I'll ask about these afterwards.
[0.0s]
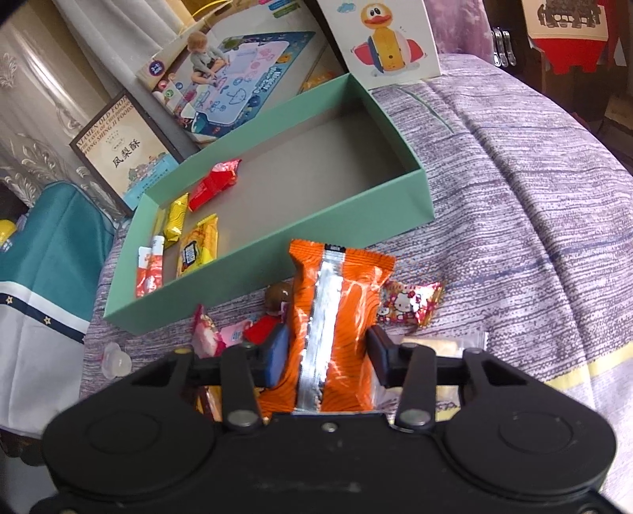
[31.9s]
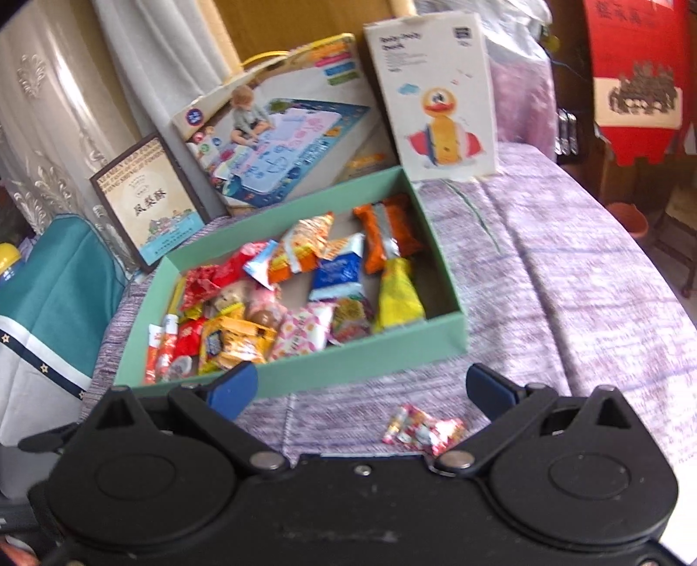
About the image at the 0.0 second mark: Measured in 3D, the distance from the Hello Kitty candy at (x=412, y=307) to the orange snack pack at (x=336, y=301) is 73 millimeters.
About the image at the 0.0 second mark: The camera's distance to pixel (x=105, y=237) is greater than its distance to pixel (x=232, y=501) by 495 millimeters.
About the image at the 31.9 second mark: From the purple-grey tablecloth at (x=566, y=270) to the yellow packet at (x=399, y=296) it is 178 millimeters.
